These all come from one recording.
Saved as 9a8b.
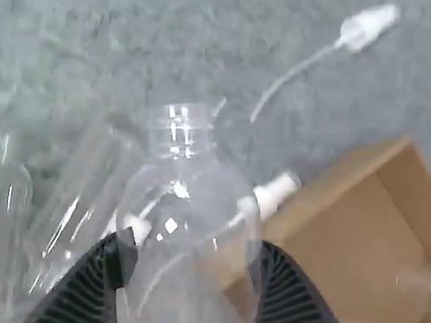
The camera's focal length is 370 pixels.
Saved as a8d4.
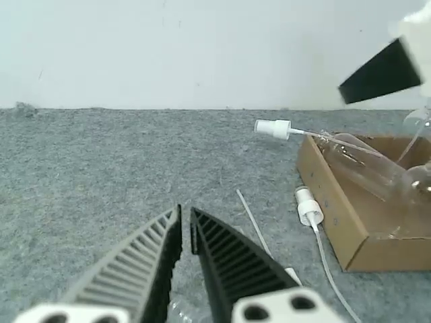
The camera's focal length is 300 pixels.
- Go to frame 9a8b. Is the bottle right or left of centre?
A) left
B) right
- A
